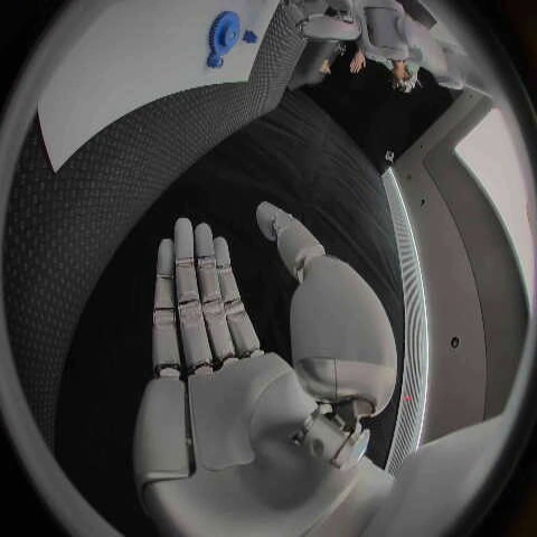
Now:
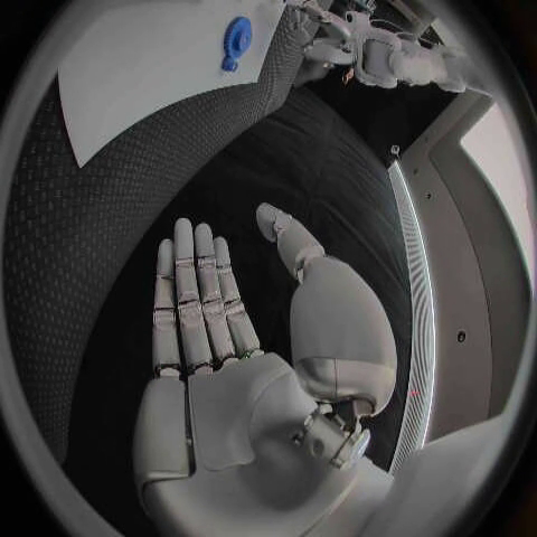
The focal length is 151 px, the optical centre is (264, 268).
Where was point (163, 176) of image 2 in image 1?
[144, 177]
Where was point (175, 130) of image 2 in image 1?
[155, 129]
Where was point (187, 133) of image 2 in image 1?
[169, 133]
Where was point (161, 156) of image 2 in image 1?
[141, 156]
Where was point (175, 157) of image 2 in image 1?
[156, 157]
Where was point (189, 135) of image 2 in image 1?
[172, 135]
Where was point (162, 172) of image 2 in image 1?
[143, 174]
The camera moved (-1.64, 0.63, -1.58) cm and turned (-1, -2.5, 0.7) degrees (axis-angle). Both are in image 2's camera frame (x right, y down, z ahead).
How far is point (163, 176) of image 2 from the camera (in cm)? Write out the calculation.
Match in image 1: (144, 177)
Lens distortion: too large to triangulate
Estimated depth ≈ 19.7 cm
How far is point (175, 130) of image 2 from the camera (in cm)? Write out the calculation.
Match in image 1: (155, 129)
Lens distortion: too large to triangulate
Estimated depth ≈ 16.2 cm
